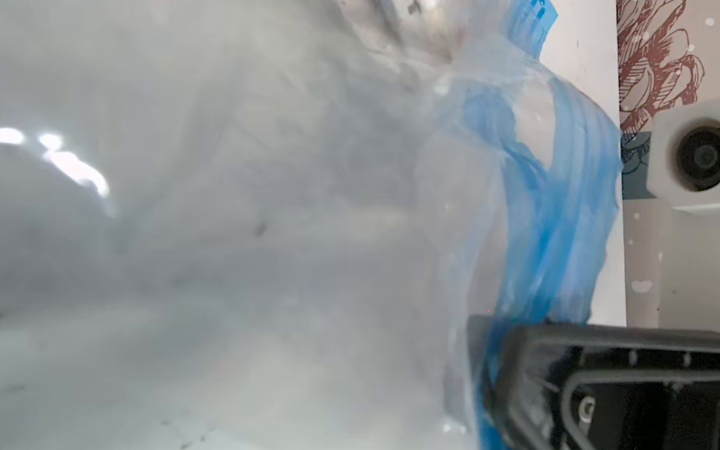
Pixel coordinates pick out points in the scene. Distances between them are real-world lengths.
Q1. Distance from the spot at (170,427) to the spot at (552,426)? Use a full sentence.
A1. The spot at (170,427) lies at a distance from the spot at (552,426) of about 0.079 metres.

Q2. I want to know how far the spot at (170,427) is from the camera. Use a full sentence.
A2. The spot at (170,427) appears at a camera distance of 0.125 metres.

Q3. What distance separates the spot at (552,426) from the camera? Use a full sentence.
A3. From the lens, the spot at (552,426) is about 0.091 metres away.

